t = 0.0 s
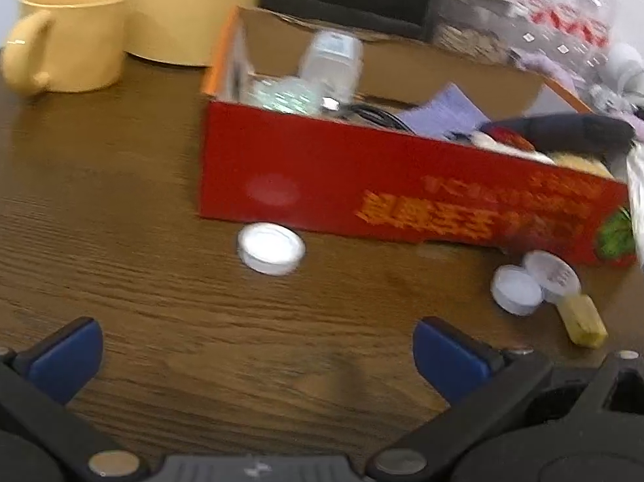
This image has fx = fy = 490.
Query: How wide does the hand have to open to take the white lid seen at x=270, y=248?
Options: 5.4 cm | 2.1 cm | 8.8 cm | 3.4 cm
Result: 3.4 cm
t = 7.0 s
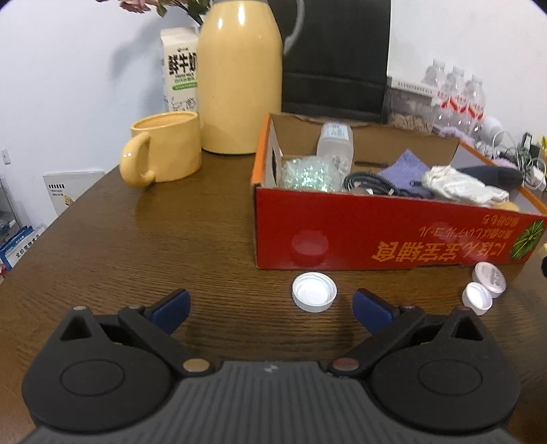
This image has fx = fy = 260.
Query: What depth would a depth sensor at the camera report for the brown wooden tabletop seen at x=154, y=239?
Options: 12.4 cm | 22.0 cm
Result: 22.0 cm
